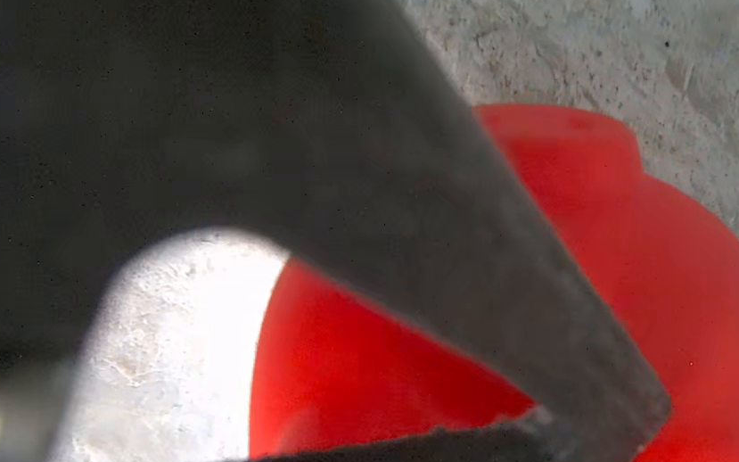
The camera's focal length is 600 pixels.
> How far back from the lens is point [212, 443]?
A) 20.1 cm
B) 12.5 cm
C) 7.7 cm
A) 20.1 cm
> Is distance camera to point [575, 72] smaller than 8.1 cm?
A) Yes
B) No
B) No
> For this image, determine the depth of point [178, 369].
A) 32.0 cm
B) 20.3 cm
B) 20.3 cm
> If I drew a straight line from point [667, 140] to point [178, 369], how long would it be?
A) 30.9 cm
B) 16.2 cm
B) 16.2 cm
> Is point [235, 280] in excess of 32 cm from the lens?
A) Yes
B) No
B) No
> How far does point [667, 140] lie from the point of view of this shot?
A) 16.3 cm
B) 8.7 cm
A) 16.3 cm
